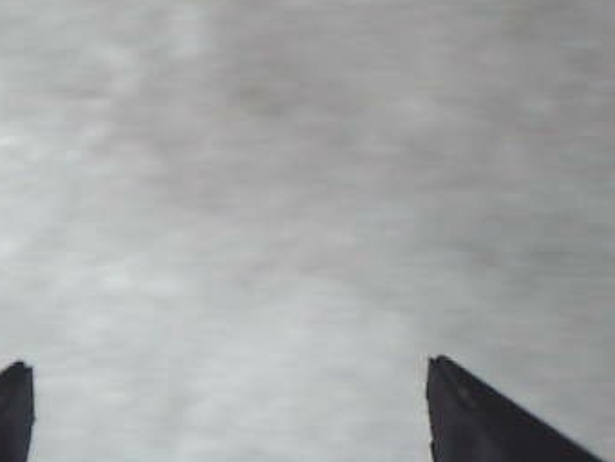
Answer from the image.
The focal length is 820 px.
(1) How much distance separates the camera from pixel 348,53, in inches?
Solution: 7 inches
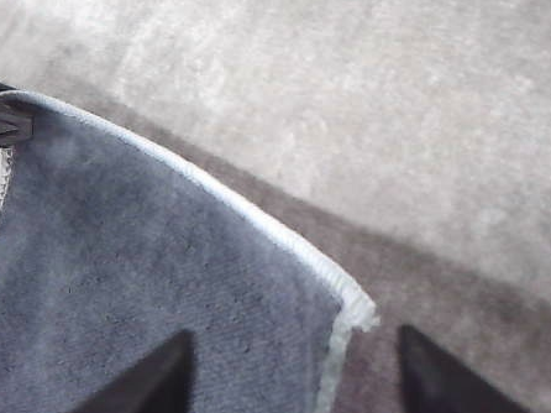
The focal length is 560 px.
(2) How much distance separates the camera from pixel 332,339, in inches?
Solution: 6 inches
